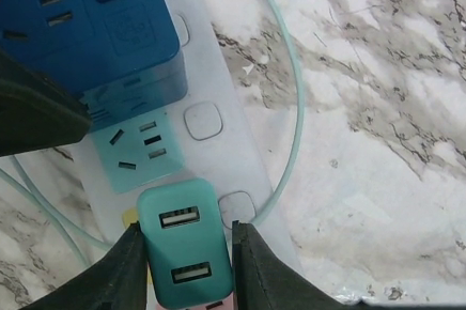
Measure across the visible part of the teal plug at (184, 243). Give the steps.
Real span ≈ 3.9 cm
Edge pixels: (172, 184), (198, 305)
Apparent span = sqrt((198 - 172)^2 + (305 - 184)^2) = 124 px
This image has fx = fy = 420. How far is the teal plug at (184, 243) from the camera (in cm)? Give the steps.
Distance from the camera = focal length * real span / apparent span = 420 * 3.9 / 124 = 13.2 cm
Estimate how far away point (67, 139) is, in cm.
13.1
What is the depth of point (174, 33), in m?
0.12
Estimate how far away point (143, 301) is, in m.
0.13
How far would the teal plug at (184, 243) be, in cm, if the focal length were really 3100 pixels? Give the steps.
Distance from the camera = focal length * real span / apparent span = 3100 * 3.9 / 124 = 97.5 cm
